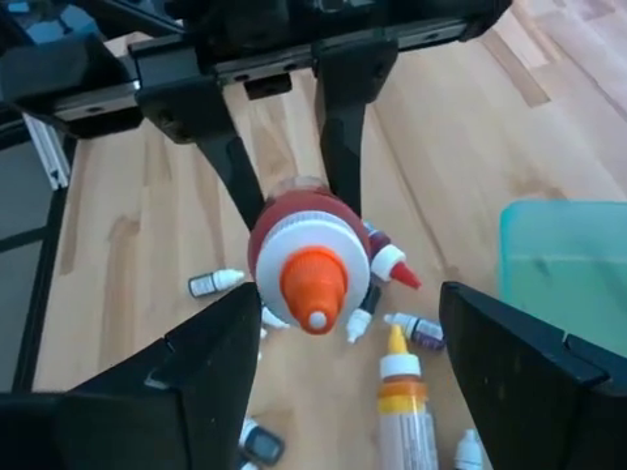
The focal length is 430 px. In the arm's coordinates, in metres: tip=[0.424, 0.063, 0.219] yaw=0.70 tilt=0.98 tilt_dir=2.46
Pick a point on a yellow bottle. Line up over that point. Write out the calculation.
Yellow bottle: at (406, 423)
Spot straight below the gripper: (360, 305)
Error right in the image ~ -0.007 m (measured parallel to the ground, though from here the point appears right of the landing spot)
Error up in the image ~ 0.006 m (measured parallel to the ground, though from here the point appears below the landing spot)
Image right, in the arm's axes = (cos(yaw), sin(yaw)) = (cos(0.70), sin(0.70)) = (0.765, 0.644)
Image up, in the arm's axes = (-sin(yaw), cos(yaw)) = (-0.644, 0.765)
Move = error right * image right + error up * image up = -0.007 * (0.765, 0.644) + 0.006 * (-0.644, 0.765) = (-0.009, 0.000) m
New position = tip + move = (0.424, 0.063) + (-0.009, 0.000) = (0.415, 0.063) m
Length of the move = sqrt((-0.009)**2 + 0.000**2) = 0.009 m
Lined up before moving (within 0.02 m)? 0.009 < 0.02, so yes
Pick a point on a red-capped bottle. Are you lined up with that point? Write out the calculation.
Red-capped bottle: at (389, 268)
Spot straight below the gripper: (360, 305)
Error right in the image ~ -0.008 m (measured parallel to the ground, though from here the point appears right of the landing spot)
Error up in the image ~ 0.121 m
Image right, in the arm's axes = (cos(yaw), sin(yaw)) = (cos(0.70), sin(0.70)) = (0.765, 0.644)
Image up, in the arm's axes = (-sin(yaw), cos(yaw)) = (-0.644, 0.765)
Move = error right * image right + error up * image up = -0.008 * (0.765, 0.644) + 0.121 * (-0.644, 0.765) = (-0.084, 0.087) m
New position = tip + move = (0.424, 0.063) + (-0.084, 0.087) = (0.340, 0.150) m
Length of the move = sqrt((-0.084)**2 + 0.087**2) = 0.121 m
Lined up (within 0.02 m)? 0.121 >= 0.02, so no
